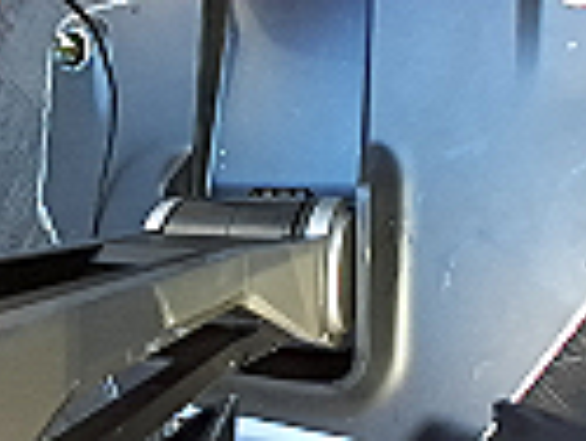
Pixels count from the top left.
### As seen in the photo, which lies farther from the camera: the point at x=25, y=77 or the point at x=518, y=293?
The point at x=25, y=77

### How much extra depth does the point at x=443, y=25 have over the point at x=114, y=288?
Approx. 22.5 cm

### What's the spatial distance between the point at x=518, y=293 and the point at x=114, y=288?
Approx. 32.3 cm

### Distance from the point at x=25, y=39 to the point at x=30, y=161?
Approx. 26.7 cm

### Is the point at x=25, y=39 located more distant from the camera compared to the point at x=138, y=171?
Yep

### What's the depth to the point at x=30, y=161?
Approx. 94.2 cm

